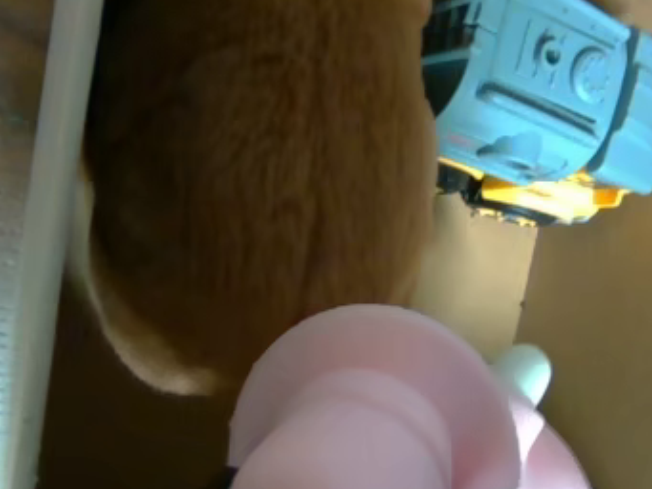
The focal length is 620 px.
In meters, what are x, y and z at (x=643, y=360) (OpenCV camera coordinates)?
(0.102, 0.037, 0.197)

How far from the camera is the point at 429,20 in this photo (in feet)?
0.474

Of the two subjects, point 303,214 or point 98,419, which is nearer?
point 303,214

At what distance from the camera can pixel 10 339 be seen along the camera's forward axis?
0.553 ft

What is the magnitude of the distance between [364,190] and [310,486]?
5.7 centimetres

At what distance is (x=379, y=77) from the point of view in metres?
0.112

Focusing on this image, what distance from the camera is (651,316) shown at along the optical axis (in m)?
0.197

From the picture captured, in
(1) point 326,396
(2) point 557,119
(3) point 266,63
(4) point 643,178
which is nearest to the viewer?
(1) point 326,396

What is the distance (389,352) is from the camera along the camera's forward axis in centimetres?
8.2

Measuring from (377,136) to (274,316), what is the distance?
3.7cm

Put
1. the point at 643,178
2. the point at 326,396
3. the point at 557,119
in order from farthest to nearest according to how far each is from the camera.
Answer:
the point at 643,178 → the point at 557,119 → the point at 326,396

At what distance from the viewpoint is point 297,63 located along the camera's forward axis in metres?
0.105

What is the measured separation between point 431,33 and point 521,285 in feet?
0.442

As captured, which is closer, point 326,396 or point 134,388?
point 326,396

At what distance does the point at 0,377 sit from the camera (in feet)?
0.554

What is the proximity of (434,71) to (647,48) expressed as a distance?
0.192 ft

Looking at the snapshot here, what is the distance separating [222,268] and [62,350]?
0.296 ft

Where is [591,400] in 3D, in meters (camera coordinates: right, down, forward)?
(0.092, 0.054, 0.211)

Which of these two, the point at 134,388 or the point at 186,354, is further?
the point at 134,388

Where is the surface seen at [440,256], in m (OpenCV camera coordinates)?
(0.042, 0.005, 0.229)

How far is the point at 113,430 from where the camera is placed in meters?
0.183

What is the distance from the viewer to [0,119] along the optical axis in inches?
6.36
